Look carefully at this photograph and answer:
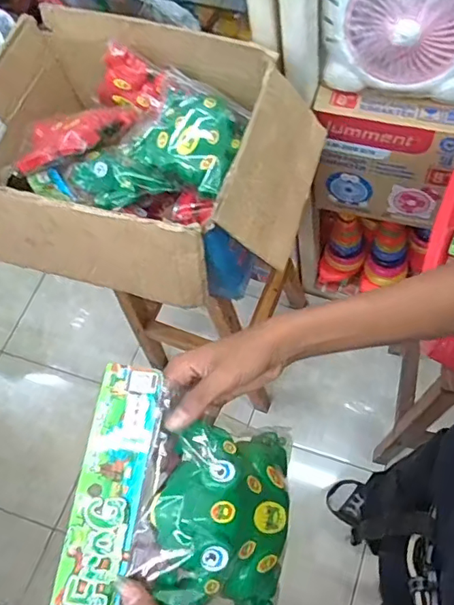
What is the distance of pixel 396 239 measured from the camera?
124.4 centimetres

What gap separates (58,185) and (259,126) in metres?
0.338

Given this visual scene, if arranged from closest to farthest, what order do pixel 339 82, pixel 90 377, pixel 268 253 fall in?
pixel 268 253, pixel 339 82, pixel 90 377

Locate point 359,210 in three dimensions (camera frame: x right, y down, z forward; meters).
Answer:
(0.286, -0.193, 1.050)

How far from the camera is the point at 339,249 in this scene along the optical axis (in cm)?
133.4

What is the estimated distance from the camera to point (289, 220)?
742mm

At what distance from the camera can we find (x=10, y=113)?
0.875 meters

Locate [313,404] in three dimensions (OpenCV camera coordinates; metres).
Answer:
(0.252, 0.286, 1.403)

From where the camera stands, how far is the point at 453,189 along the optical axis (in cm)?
70.9

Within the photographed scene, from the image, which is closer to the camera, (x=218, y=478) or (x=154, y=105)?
(x=218, y=478)

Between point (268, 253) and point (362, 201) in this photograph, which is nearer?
point (268, 253)

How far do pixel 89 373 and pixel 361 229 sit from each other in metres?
0.896

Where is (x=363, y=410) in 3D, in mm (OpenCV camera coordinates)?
(385, 299, 1365)

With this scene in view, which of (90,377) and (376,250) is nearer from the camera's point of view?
(376,250)

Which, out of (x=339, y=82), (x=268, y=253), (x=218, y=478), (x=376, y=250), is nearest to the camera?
(x=218, y=478)

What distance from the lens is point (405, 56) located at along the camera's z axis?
0.755m

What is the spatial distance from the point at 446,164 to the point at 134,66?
1.750 feet

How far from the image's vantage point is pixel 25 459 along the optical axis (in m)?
1.493

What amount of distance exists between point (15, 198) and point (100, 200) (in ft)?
0.352

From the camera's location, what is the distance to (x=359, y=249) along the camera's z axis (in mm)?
1310

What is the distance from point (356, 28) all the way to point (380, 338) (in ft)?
1.774

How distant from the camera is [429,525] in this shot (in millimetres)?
435

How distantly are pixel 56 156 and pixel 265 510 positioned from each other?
60.7cm
